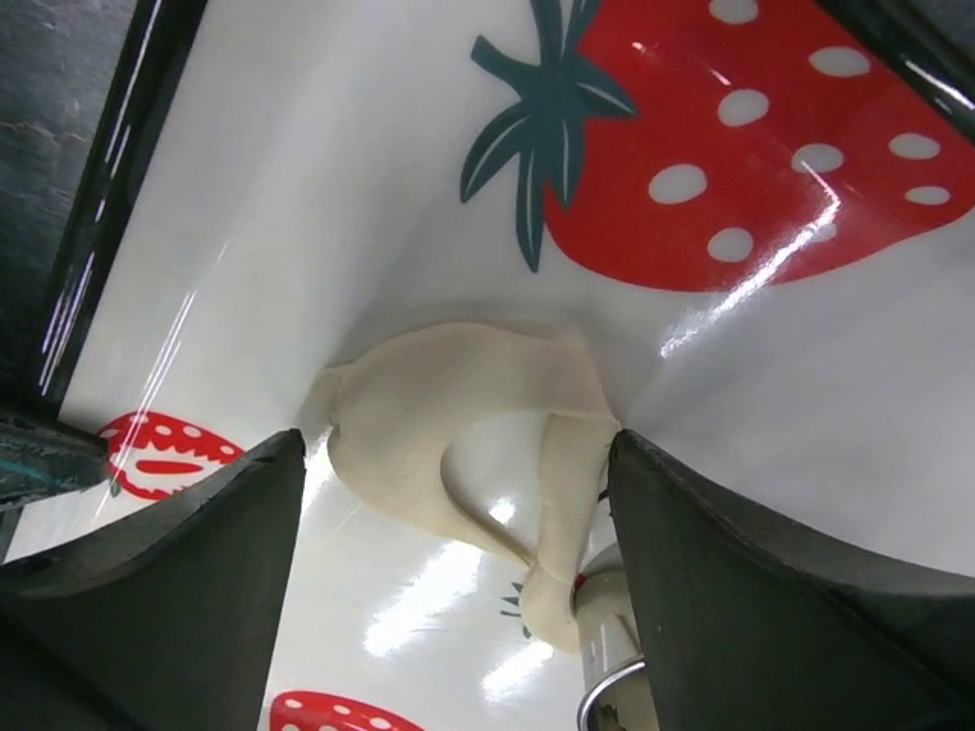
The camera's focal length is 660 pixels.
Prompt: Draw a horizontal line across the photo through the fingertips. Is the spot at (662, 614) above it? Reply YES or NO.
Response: NO.

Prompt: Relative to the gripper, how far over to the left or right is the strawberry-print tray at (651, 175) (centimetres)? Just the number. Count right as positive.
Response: +3.5

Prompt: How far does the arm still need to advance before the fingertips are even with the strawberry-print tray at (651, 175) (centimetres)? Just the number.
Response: 1.9

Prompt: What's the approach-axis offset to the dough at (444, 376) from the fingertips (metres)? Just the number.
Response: 0.005

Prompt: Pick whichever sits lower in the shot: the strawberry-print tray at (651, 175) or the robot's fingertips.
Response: The robot's fingertips.

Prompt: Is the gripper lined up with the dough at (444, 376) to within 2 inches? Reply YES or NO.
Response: YES.

